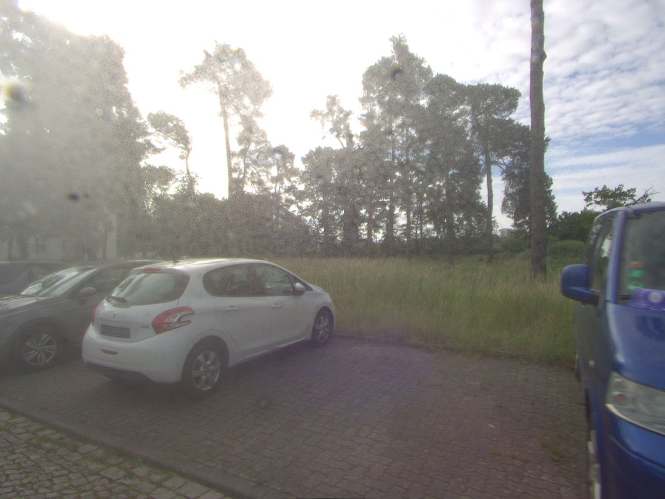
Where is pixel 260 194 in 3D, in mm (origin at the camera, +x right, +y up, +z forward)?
(-11347, 8362, 64374)

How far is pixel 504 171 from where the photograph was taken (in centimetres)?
4467

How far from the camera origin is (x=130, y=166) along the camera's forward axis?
20.9 metres

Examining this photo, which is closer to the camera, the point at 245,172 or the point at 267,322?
the point at 267,322

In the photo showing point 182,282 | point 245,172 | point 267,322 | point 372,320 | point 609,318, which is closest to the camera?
point 609,318

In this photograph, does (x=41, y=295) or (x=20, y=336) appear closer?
(x=20, y=336)

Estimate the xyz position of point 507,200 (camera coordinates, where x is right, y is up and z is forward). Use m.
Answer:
(18.87, 5.08, 44.59)

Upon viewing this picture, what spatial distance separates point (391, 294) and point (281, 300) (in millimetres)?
5621

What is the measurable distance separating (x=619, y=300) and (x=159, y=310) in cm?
399

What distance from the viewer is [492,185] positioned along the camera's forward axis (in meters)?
44.0

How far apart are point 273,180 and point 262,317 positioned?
57.5 meters

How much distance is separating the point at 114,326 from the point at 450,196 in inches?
1972

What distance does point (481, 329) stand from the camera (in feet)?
22.4

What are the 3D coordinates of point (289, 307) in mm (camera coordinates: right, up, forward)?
(-621, -801, 5817)

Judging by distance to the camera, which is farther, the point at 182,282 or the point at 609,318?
the point at 182,282

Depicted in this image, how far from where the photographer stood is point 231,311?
4.82 meters

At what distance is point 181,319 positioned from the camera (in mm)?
4230

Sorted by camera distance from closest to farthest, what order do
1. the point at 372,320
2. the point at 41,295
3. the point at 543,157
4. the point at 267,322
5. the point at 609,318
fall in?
the point at 609,318 → the point at 267,322 → the point at 41,295 → the point at 372,320 → the point at 543,157

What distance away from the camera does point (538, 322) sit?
23.2 ft

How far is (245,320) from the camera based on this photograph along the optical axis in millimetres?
5010

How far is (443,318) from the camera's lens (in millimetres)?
7446

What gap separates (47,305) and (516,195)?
43.8 meters

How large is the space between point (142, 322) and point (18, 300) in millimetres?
3012
